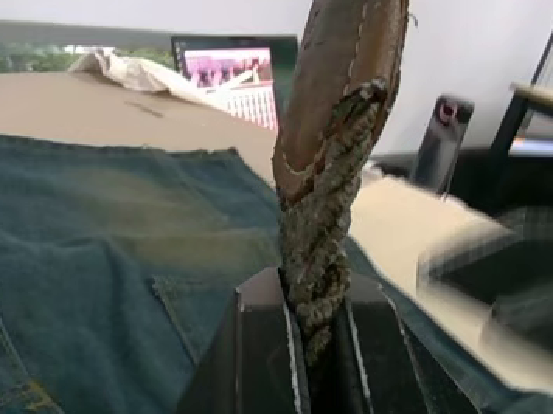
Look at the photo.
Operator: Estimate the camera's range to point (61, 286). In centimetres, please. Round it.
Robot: 30 cm
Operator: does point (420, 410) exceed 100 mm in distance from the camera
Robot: no
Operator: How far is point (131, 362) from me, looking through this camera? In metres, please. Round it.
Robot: 0.26 m
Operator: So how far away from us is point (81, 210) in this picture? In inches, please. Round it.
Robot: 16 in
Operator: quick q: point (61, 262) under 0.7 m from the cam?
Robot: yes
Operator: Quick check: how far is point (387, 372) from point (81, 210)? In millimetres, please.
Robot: 358 mm
